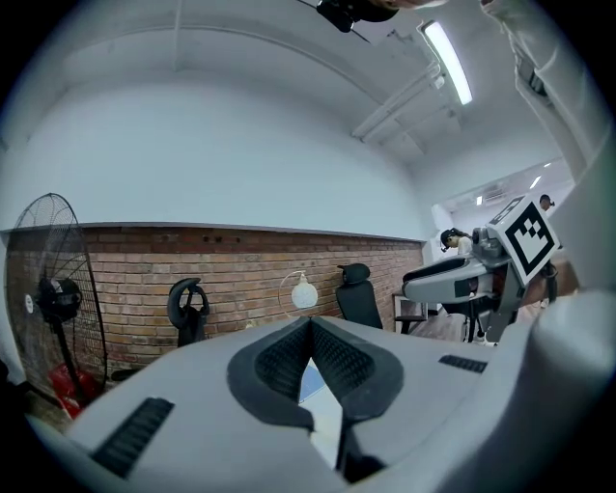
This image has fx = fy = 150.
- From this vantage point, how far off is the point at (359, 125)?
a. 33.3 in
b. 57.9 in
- b.
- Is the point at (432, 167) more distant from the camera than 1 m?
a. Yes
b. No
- a.
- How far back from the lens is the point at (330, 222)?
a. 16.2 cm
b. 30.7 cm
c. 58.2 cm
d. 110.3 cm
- d.
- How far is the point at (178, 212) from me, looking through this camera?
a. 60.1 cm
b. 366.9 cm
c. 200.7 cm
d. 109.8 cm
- a.
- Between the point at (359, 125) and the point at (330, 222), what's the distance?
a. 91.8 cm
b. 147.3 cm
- b.
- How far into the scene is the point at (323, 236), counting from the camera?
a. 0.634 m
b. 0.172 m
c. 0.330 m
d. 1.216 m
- d.
